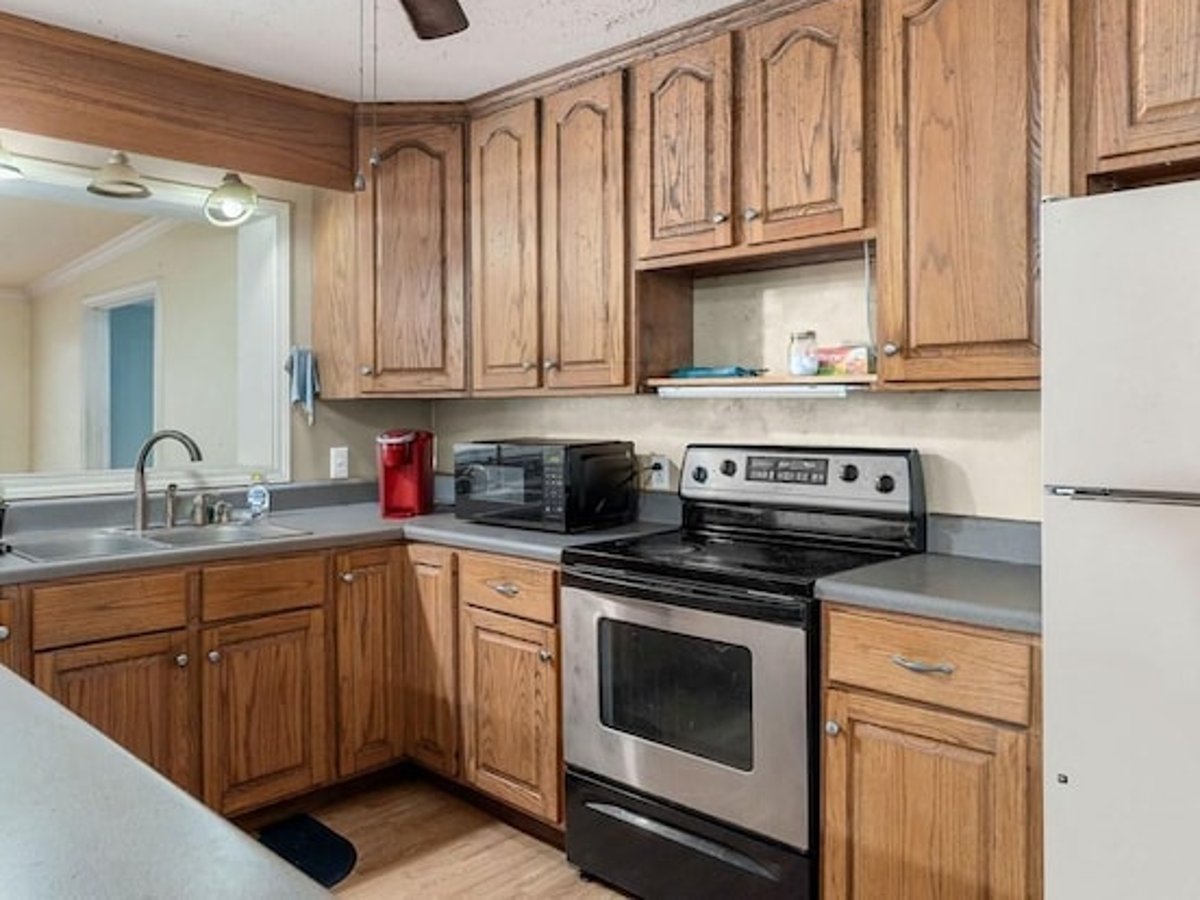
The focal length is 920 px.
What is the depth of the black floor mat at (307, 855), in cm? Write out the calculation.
Endpoints: (273, 821), (351, 874)
Actual size ≈ 26.6 cm
Apparent size = √((351 − 273)² + (874 − 821)²) = 94 px
Distance = focal length × actual size / apparent size = 920 × 26.6 / 94 = 260.3 cm
